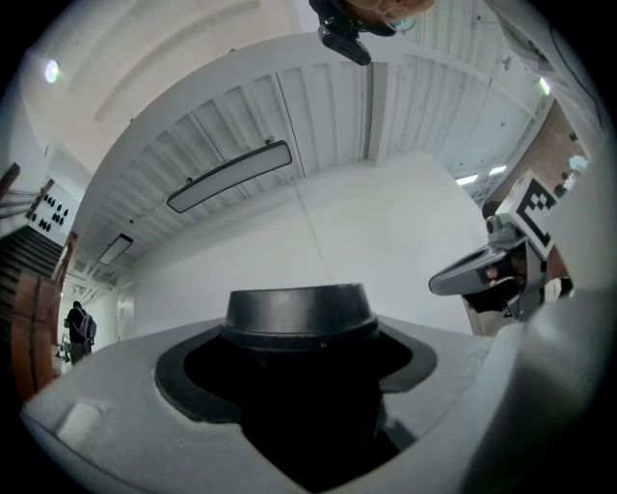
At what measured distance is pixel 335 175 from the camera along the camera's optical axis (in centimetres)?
157.6

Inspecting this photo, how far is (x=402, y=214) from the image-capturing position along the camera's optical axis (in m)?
1.22

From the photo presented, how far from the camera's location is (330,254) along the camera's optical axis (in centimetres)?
120.3

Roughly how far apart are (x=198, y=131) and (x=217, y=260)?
1247 mm

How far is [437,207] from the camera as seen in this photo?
116.6cm

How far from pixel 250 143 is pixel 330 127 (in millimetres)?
781

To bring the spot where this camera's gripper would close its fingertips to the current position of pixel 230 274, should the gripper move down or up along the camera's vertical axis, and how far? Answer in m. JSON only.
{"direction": "down", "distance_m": 0.232}

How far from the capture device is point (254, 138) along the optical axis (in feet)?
3.62

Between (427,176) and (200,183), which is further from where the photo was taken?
(427,176)

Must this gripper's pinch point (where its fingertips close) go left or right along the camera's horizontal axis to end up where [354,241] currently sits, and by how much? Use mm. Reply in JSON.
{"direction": "right", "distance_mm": 404}

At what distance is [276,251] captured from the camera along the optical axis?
131.3 centimetres

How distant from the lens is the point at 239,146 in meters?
1.12

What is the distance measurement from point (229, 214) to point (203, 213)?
402mm

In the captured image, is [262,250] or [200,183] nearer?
[200,183]

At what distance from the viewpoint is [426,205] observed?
120.4 centimetres

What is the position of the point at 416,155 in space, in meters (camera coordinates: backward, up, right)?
(-1.510, 1.219, 1.511)

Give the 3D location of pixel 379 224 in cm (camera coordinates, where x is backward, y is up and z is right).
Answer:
(-122.4, 18.8, 66.2)

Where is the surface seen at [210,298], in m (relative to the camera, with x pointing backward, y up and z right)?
(-1.239, -0.529, -0.940)

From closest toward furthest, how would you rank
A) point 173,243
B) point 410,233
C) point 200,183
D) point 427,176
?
point 200,183
point 410,233
point 427,176
point 173,243

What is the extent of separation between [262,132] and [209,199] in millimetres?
983

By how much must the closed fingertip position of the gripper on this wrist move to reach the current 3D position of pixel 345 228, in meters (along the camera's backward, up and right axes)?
(-1.164, 0.206, 0.348)

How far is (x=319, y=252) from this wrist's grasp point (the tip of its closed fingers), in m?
1.12

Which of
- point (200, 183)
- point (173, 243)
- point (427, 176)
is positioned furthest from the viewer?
point (173, 243)

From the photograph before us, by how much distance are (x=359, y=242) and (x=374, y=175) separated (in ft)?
2.92

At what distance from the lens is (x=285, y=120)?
1.04 metres

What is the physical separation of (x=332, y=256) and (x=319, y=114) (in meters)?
1.29

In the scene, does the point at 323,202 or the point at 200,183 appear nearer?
the point at 200,183
